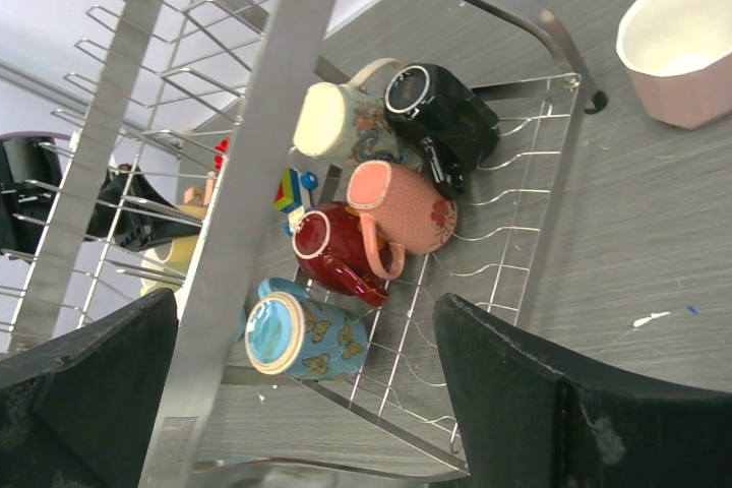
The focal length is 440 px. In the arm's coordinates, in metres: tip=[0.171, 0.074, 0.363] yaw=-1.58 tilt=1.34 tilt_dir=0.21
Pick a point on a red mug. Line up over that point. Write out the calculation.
Red mug: pixel (325, 236)
Going straight down, the gripper lands at: (579, 376)
Offset right in the image ≈ -0.183 m
Offset up in the image ≈ 0.148 m
Image right, in the arm's axes = (cos(yaw), sin(yaw)) = (cos(-1.58), sin(-1.58)) = (-0.009, -1.000)
Image up, in the arm's axes = (-sin(yaw), cos(yaw)) = (1.000, -0.009)
Move = offset right · image right + offset up · image up = -0.183 · (-0.009, -1.000) + 0.148 · (1.000, -0.009) = (0.150, 0.182) m
New position = tip + move = (0.171, 0.074) + (0.150, 0.182) = (0.321, 0.256) m
Length of the move = √(0.150² + 0.182²) = 0.236 m
Lined up to begin with (within 0.02 m)? 0.236 ≥ 0.02, so no
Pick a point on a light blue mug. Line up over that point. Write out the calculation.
Light blue mug: pixel (307, 338)
Going straight down, the gripper lands at: (579, 376)
Offset right in the image ≈ -0.192 m
Offset up in the image ≈ 0.038 m
Image right, in the arm's axes = (cos(yaw), sin(yaw)) = (cos(-1.58), sin(-1.58)) = (-0.009, -1.000)
Image up, in the arm's axes = (-sin(yaw), cos(yaw)) = (1.000, -0.009)
Move = offset right · image right + offset up · image up = -0.192 · (-0.009, -1.000) + 0.038 · (1.000, -0.009) = (0.040, 0.192) m
New position = tip + move = (0.171, 0.074) + (0.040, 0.192) = (0.211, 0.266) m
Length of the move = √(0.040² + 0.192²) = 0.196 m
Lined up to begin with (within 0.02 m)? 0.196 ≥ 0.02, so no
